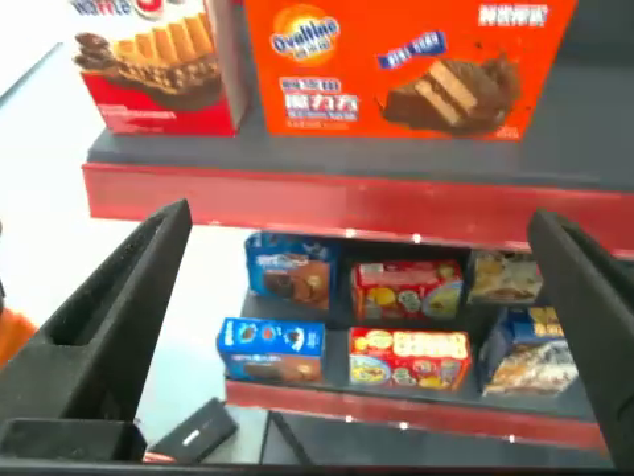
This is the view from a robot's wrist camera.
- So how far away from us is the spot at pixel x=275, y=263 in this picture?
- About 61.2 cm
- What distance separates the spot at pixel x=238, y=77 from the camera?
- About 28.5 cm
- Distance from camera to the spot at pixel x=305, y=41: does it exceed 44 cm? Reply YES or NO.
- NO
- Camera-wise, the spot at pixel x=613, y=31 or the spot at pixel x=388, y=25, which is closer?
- The spot at pixel x=388, y=25
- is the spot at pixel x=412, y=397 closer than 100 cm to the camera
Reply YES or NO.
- YES
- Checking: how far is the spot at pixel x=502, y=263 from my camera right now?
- About 57.8 cm
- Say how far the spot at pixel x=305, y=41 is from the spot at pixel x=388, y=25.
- About 4.6 cm
